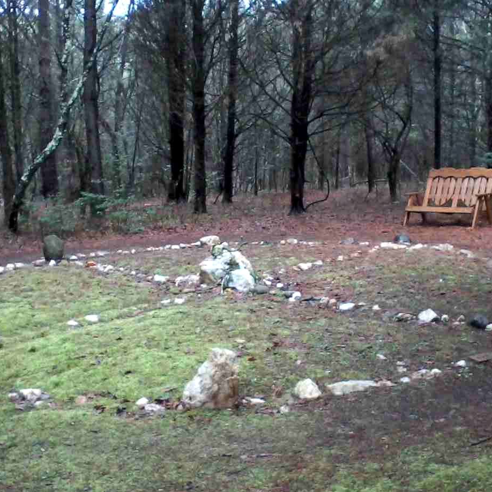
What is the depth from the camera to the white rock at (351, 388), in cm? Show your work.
Edges: (327, 391), (376, 382)
True size across the view ≈ 31.3 cm
Size in pixels = √((376 - 327)² + (391 - 382)²) = 50 px
Focal length ≈ 630 px
Distance = focal length · true size / size in pixels = 630 · 31.3 / 50 = 394.4 cm
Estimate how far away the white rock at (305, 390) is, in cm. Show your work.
Edges: (292, 393), (322, 393)
True size across the view ≈ 18.0 cm
Size in pixels = 322 - 292 = 30 px
Distance = focal length · true size / size in pixels = 630 · 18.0 / 30 = 378.0 cm
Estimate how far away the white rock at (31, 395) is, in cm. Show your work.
Edges: (18, 393), (42, 393)
True size across the view ≈ 16.0 cm
Size in pixels = 42 - 18 = 24 px
Distance = focal length · true size / size in pixels = 630 · 16.0 / 24 = 420.0 cm
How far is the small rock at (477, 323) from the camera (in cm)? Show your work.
Edges: (468, 322), (489, 322)
True size across the view ≈ 17.6 cm
Size in pixels = 489 - 468 = 21 px
Distance = focal length · true size / size in pixels = 630 · 17.6 / 21 = 528.0 cm
